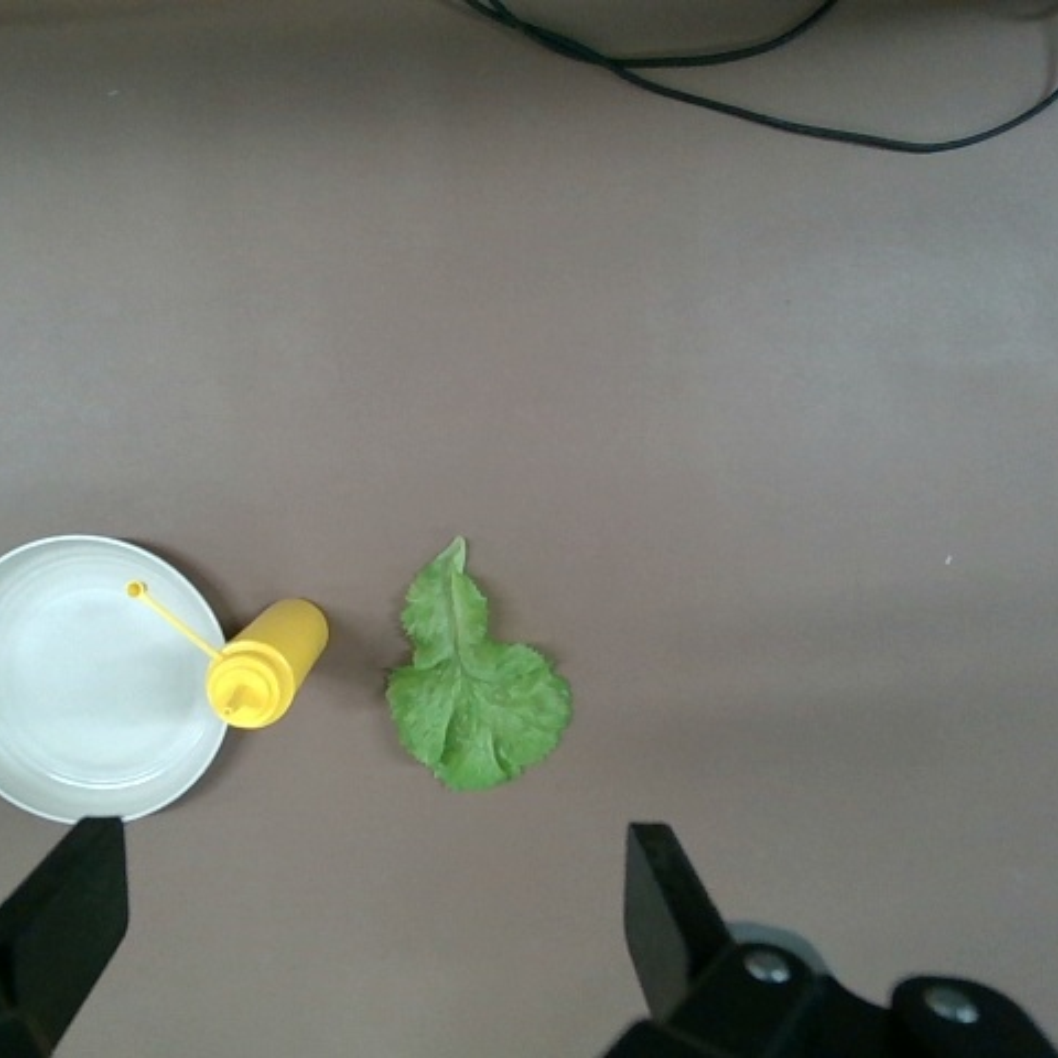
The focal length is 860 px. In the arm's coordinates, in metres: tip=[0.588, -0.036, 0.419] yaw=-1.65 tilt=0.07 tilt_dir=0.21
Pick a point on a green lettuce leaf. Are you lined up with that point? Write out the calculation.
Green lettuce leaf: pixel (481, 706)
Going straight down, the gripper lands at: (429, 589)
Gap right in the image ≈ 0.033 m
Gap up in the image ≈ -0.080 m
Image right, in the arm's axes = (cos(yaw), sin(yaw)) = (cos(-1.65), sin(-1.65)) = (-0.079, -0.997)
Image up, in the arm's axes = (-sin(yaw), cos(yaw)) = (0.997, -0.079)
Move = gap right · image right + gap up · image up = 0.033 · (-0.079, -0.997) + (-0.080) · (0.997, -0.079) = (-0.082, -0.027) m
Target = tip + move = (0.588, -0.036) + (-0.082, -0.027) = (0.506, -0.063) m
Distance to move = √((-0.082)² + (-0.027)²) = 0.086 m
Lined up (within 0.02 m)? 0.086 ≥ 0.02, so no
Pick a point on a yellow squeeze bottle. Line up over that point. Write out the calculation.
Yellow squeeze bottle: pixel (265, 662)
Going straight down, the gripper lands at: (429, 589)
Gap right in the image ≈ -0.083 m
Gap up in the image ≈ -0.021 m
Image right, in the arm's axes = (cos(yaw), sin(yaw)) = (cos(-1.65), sin(-1.65)) = (-0.079, -0.997)
Image up, in the arm's axes = (-sin(yaw), cos(yaw)) = (0.997, -0.079)
Move = gap right · image right + gap up · image up = -0.083 · (-0.079, -0.997) + (-0.021) · (0.997, -0.079) = (-0.014, 0.084) m
Target = tip + move = (0.588, -0.036) + (-0.014, 0.084) = (0.574, 0.048) m
Distance to move = √((-0.014)² + 0.084²) = 0.085 m
Lined up before moving (within 0.02 m)? 0.085 ≥ 0.02, so no
